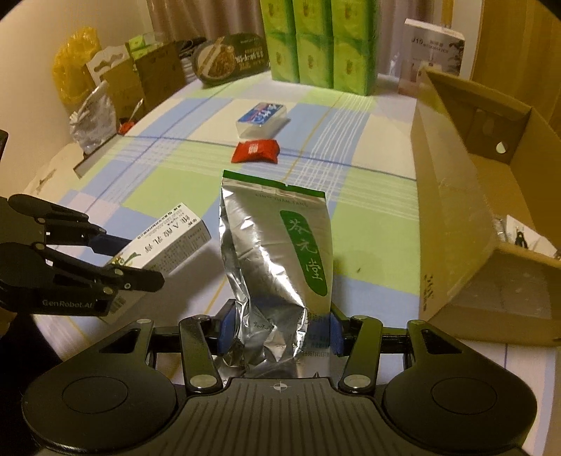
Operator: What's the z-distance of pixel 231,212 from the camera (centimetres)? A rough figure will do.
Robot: About 14 centimetres.
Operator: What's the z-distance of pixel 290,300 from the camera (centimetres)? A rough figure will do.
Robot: About 11 centimetres.
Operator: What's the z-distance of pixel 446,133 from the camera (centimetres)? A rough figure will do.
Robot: About 18 centimetres.
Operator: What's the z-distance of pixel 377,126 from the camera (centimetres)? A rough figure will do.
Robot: About 39 centimetres.
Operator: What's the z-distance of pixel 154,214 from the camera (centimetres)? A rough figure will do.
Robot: About 31 centimetres.
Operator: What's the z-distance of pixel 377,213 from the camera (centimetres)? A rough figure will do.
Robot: About 28 centimetres.
